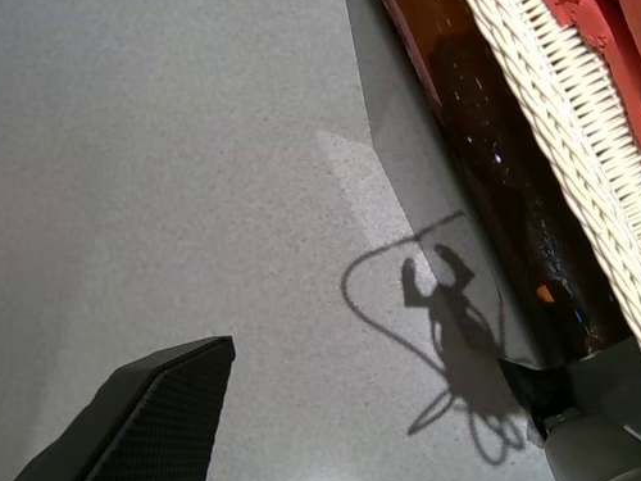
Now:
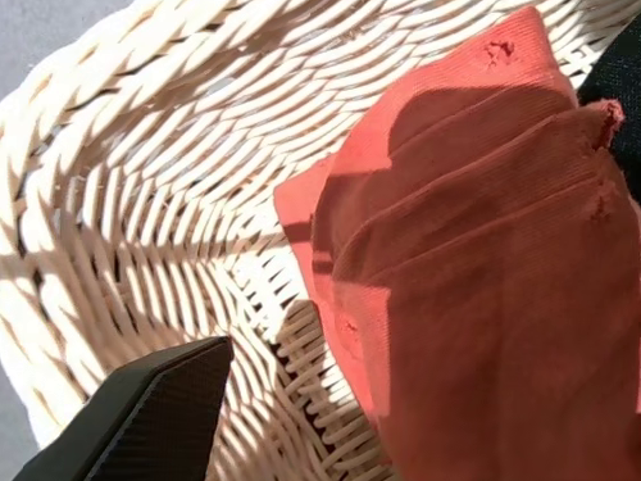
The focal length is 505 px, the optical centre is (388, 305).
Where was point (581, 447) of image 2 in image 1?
out of view
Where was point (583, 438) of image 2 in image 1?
out of view
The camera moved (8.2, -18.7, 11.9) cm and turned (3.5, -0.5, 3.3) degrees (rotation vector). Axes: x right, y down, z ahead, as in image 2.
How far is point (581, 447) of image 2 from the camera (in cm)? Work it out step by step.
In image 1: out of view, so can't triangulate
Depth by eye ≈ 8.1 cm
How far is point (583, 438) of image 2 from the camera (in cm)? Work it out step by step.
In image 1: out of view, so can't triangulate
Depth by eye ≈ 8.1 cm
